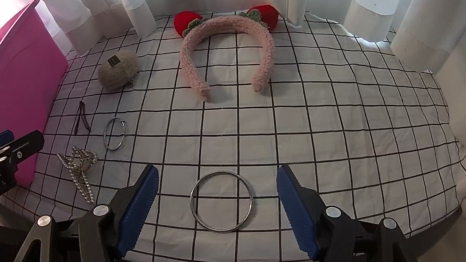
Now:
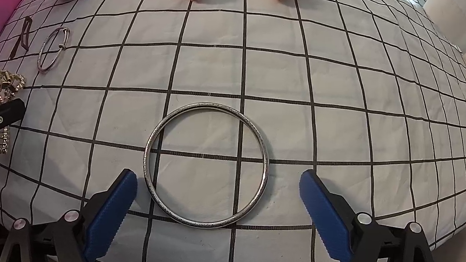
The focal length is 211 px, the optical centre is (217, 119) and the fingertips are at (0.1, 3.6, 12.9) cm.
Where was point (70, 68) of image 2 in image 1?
[133, 149]
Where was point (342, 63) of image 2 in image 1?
[300, 133]
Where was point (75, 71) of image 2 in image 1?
[138, 152]
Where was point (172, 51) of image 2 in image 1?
[197, 140]
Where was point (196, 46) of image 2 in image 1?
[211, 136]
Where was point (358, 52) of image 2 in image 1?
[313, 121]
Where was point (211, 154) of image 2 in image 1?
[224, 196]
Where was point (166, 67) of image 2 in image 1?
[195, 150]
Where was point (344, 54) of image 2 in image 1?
[302, 126]
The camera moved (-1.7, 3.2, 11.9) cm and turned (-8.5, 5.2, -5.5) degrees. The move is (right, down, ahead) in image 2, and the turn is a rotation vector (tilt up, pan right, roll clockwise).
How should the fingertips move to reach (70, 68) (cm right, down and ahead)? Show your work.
Match in image 1: (133, 149)
Lens distortion: too large to triangulate
Depth by eye: about 13.9 cm
Right of the camera: about -12.1 cm
Down from the camera: about -4.2 cm
Offset = (right, down, depth) - fingertips = (-12.1, -4.2, 13.9) - (0.1, 3.6, 12.9) = (-12.2, -7.8, 1.0) cm
If I closed now, would that point be between the fingertips? no
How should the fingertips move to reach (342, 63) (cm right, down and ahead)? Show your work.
Match in image 1: (300, 133)
Lens distortion: too large to triangulate
Depth by eye: about 13.9 cm
Right of the camera: about 9.7 cm
Down from the camera: about -4.4 cm
Offset = (right, down, depth) - fingertips = (9.7, -4.4, 13.9) - (0.1, 3.6, 12.9) = (9.6, -8.0, 1.0) cm
If I closed now, would that point be between the fingertips? no
